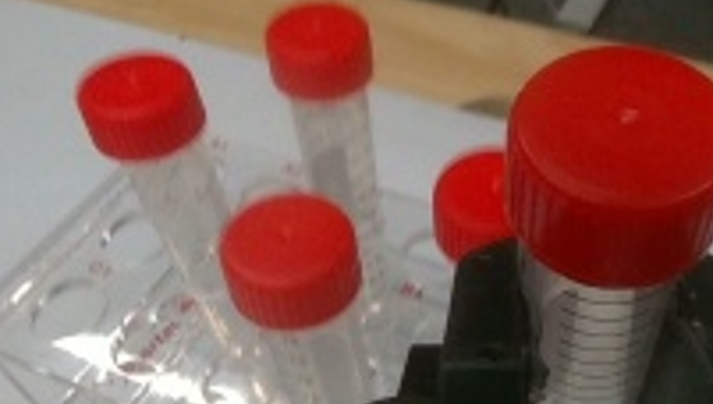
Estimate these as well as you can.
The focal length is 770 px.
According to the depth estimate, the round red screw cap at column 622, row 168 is six centimetres from the camera.
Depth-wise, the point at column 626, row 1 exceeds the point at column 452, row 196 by one hundred thirty-one centimetres.
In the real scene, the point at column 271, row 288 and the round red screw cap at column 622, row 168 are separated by seven centimetres, point to point.
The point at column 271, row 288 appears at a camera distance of twelve centimetres.
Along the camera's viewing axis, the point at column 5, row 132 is thirty-six centimetres out.
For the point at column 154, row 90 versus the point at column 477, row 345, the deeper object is the point at column 154, row 90.
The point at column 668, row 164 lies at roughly six centimetres from the camera.
